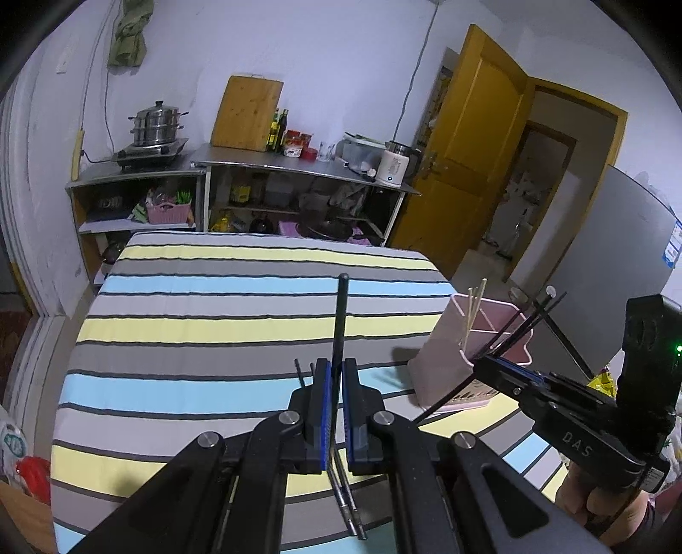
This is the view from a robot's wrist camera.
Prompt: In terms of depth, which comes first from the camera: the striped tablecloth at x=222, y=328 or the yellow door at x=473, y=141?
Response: the striped tablecloth

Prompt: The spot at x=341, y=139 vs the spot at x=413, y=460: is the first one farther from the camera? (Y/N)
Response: Y

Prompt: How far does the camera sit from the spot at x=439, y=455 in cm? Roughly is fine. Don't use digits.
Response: six centimetres

